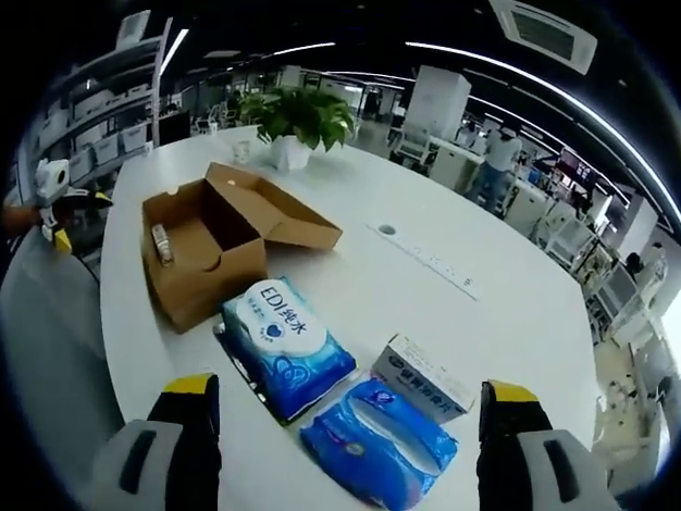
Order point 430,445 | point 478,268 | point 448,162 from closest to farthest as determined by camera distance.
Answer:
point 430,445 < point 478,268 < point 448,162

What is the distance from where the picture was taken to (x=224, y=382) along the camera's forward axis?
21.0 centimetres

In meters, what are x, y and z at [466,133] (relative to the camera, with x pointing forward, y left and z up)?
(3.947, -2.665, 2.735)

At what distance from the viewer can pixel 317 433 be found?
152 mm

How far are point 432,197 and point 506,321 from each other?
540 millimetres

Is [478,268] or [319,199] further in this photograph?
[319,199]

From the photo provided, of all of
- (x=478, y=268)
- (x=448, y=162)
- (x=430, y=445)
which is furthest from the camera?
(x=448, y=162)

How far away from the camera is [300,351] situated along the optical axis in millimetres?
192

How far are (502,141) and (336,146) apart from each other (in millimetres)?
1923

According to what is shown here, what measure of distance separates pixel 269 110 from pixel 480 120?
245.09 inches

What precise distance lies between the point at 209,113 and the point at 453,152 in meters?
5.33

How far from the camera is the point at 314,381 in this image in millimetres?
188

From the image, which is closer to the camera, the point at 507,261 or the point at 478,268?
the point at 478,268

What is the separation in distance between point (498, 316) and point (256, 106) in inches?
34.39

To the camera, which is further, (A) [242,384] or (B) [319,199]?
(B) [319,199]

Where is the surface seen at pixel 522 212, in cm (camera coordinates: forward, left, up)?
(218.2, -225.8, 59.7)

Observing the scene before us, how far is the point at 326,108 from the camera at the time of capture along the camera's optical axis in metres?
0.61

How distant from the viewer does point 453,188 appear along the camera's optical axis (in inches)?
110.83

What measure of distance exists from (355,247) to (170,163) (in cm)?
95.8

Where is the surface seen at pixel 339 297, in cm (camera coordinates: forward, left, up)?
(34.2, 0.1, -6.3)

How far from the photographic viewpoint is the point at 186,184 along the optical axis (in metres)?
0.39

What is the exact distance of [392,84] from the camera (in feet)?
14.47

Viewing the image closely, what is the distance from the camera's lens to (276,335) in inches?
7.84
